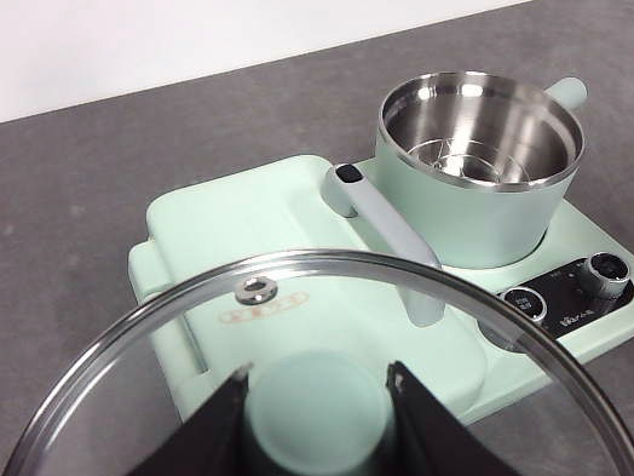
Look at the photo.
The small steamer at pixel (473,190) lies at roughly thirty-eight centimetres from the camera.
In camera coordinates, point (153,268) has a depth of forty centimetres.
Looking through the camera, point (179,45) is about seventy-one centimetres away.
The camera's distance to point (502,293) comes out to forty centimetres.
